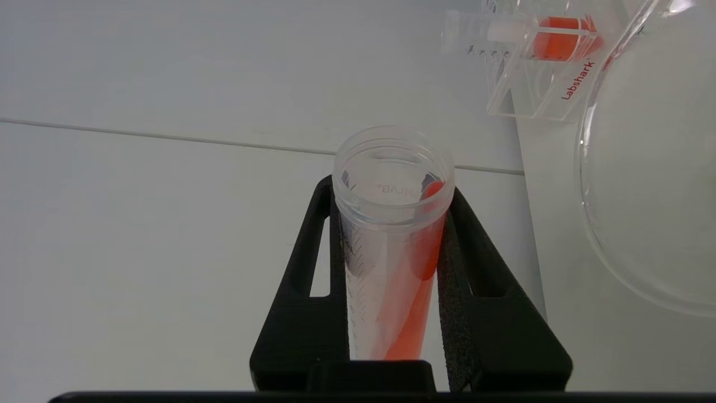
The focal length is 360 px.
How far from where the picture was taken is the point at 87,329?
323 mm

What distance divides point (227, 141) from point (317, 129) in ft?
0.342

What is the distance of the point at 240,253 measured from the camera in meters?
0.359

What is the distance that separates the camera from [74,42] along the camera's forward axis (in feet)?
1.544

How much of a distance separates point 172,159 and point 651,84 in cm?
42.9

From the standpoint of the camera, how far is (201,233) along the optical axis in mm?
367

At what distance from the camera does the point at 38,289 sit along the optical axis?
0.337 m

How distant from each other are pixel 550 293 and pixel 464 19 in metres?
0.253

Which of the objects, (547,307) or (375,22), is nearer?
(547,307)

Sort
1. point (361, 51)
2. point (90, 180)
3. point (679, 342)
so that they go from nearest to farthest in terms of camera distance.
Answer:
point (679, 342)
point (90, 180)
point (361, 51)

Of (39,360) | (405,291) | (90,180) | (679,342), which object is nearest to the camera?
(405,291)

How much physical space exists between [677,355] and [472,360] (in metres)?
0.219

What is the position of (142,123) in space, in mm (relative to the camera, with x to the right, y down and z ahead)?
(-247, -87, 419)

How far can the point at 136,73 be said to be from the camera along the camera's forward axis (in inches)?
17.80

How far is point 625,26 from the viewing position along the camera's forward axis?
0.796ft

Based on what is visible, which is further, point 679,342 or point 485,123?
point 485,123

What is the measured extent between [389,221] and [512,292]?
0.035 m

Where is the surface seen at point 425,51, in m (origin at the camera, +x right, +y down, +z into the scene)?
(0.097, -0.200, 0.491)

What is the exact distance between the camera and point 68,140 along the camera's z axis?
406 mm

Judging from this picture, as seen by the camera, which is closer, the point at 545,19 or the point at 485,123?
the point at 545,19

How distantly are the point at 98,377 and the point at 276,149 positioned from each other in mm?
270

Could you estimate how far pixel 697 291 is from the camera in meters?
0.197

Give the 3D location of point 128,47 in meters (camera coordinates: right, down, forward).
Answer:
(-0.298, -0.199, 0.471)
